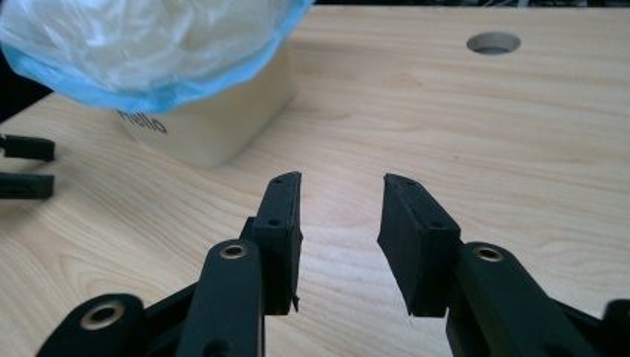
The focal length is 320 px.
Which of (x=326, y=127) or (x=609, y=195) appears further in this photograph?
(x=326, y=127)

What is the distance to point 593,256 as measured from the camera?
17.3 cm

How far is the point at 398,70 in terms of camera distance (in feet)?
1.086

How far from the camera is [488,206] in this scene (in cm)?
20.5

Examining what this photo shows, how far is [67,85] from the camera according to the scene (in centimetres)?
23.0

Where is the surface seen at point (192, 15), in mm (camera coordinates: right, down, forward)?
(-76, -101, 199)

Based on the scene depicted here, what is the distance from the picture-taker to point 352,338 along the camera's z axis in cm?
16.8

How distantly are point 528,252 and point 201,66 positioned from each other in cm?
22.8

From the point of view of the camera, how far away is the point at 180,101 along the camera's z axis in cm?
20.0

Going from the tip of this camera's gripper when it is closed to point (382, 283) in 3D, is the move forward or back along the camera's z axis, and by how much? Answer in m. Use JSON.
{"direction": "forward", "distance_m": 0.073}

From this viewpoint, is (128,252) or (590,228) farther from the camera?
(128,252)

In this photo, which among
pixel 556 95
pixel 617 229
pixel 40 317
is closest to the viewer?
pixel 617 229

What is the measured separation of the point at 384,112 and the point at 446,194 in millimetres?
104

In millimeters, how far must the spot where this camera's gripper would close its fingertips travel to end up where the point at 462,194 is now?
136

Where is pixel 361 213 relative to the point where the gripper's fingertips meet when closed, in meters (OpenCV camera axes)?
(0.023, 0.017, 0.108)

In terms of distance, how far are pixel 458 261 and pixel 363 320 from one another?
0.119 m

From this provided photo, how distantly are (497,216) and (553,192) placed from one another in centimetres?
4.1

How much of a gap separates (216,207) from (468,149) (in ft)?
0.647

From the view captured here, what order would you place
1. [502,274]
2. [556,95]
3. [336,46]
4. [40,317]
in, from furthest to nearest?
[336,46] → [556,95] → [40,317] → [502,274]

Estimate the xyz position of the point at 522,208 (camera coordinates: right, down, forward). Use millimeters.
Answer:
(129, 19, 199)

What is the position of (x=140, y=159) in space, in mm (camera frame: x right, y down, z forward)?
(-172, -18, 317)

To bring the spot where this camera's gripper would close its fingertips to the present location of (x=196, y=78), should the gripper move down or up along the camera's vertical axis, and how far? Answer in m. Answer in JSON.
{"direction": "up", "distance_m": 0.072}

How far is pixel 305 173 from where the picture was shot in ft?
0.845

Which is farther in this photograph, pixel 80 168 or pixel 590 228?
pixel 80 168

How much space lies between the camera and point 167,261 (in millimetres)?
226

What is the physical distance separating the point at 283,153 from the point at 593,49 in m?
0.296

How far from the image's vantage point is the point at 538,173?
0.702ft
